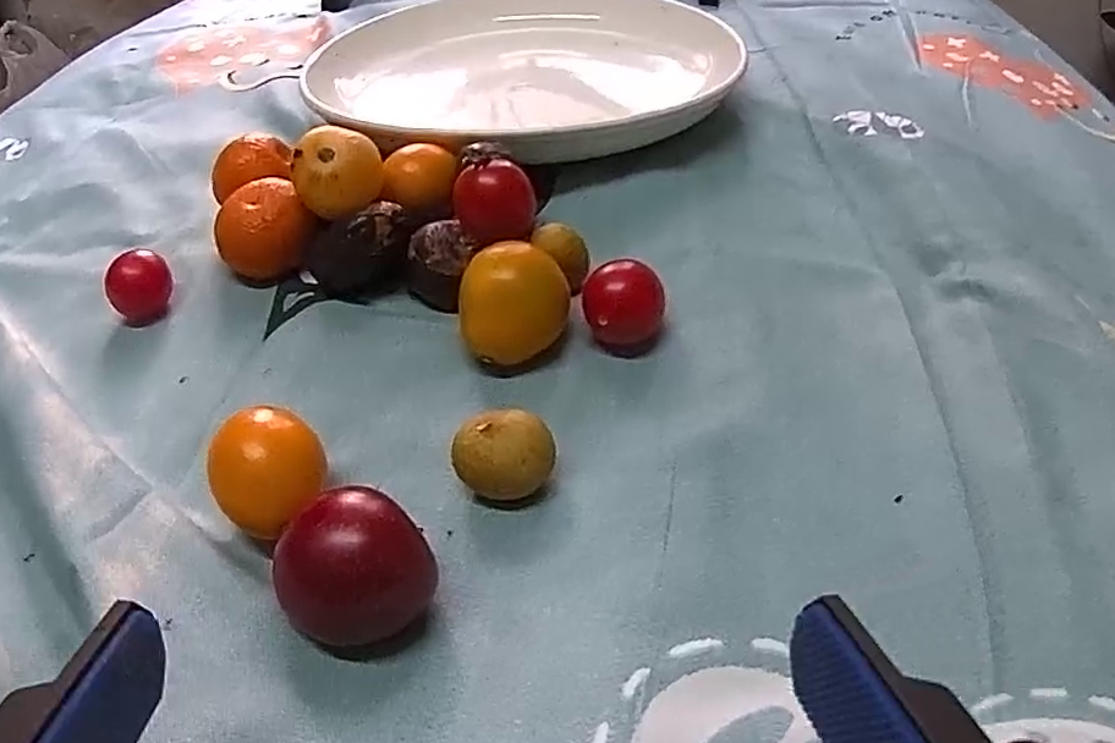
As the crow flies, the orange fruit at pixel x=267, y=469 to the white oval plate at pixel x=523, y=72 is 13.3 in.
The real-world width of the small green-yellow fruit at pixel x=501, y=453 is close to 1.1 in.
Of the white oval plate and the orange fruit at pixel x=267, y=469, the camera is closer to the orange fruit.
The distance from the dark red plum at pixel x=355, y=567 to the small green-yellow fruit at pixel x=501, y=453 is 2.1 in.
